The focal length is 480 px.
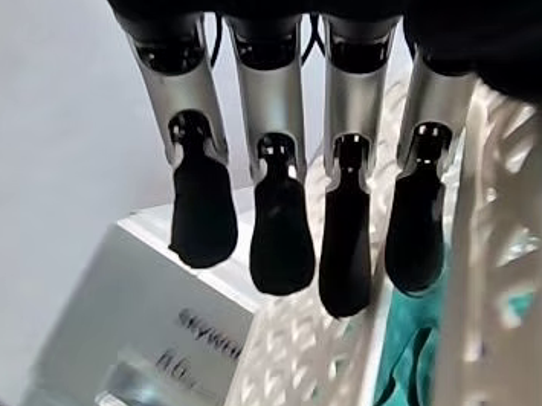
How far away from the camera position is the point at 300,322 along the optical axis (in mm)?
172

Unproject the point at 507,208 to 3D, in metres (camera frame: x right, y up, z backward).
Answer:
(0.046, -0.001, -0.089)

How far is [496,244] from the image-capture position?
8.9cm

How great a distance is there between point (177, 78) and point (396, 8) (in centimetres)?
5.2

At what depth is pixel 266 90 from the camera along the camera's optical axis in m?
0.111

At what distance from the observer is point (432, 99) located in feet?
0.343

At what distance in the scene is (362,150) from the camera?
12.2cm

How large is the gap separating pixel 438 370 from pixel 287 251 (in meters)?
0.045

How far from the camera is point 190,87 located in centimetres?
10.6

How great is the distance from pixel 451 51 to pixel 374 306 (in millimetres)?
78

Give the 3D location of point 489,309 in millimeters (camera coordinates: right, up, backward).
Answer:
(41, -20, -84)

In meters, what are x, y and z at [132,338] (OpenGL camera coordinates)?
(-0.090, -0.089, -0.323)

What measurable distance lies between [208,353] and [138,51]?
24.4 cm

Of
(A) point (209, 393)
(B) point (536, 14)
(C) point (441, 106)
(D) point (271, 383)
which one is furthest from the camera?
(A) point (209, 393)

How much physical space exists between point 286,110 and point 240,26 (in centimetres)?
2.5

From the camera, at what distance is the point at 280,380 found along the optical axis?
0.168m

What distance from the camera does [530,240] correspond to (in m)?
0.079

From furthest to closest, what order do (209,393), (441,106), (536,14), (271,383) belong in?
(209,393) > (271,383) > (441,106) > (536,14)

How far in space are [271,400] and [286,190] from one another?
0.285 ft

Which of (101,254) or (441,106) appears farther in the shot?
(101,254)

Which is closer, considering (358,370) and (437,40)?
(437,40)

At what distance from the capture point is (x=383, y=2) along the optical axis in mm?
68

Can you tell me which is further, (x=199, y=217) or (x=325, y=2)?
(x=199, y=217)
